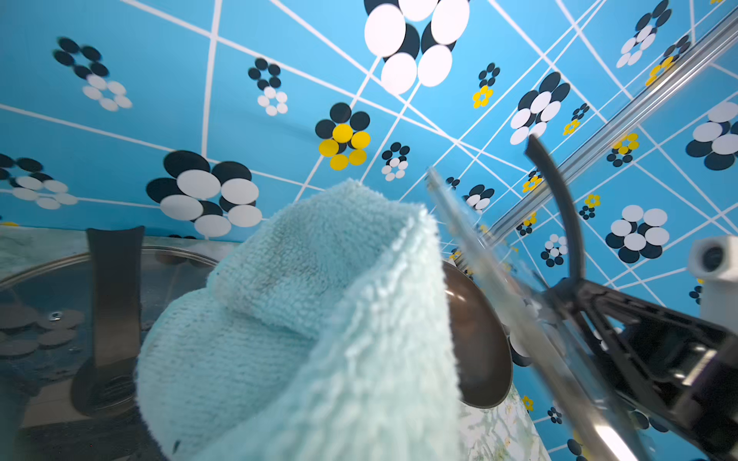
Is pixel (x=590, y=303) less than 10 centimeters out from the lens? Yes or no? No.
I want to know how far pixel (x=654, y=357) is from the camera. 16.9 centimeters.
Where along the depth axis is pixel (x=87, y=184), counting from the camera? 35.5 centimeters.
